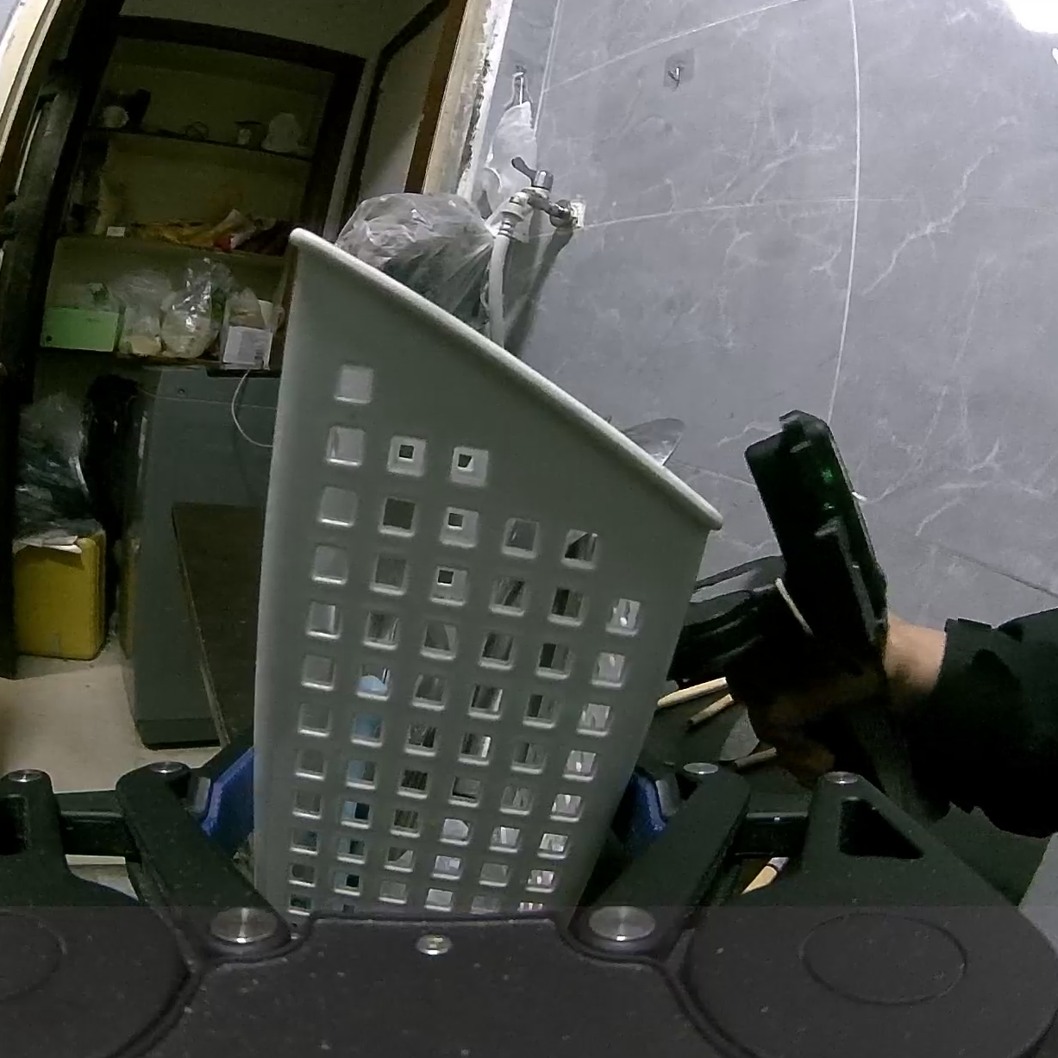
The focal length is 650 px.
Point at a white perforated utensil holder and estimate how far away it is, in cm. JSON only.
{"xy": [481, 562], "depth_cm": 10.4}
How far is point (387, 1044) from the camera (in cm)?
4.5
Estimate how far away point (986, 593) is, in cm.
35.5
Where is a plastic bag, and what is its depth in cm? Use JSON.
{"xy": [434, 243], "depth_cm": 71.1}
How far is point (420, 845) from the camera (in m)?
0.121
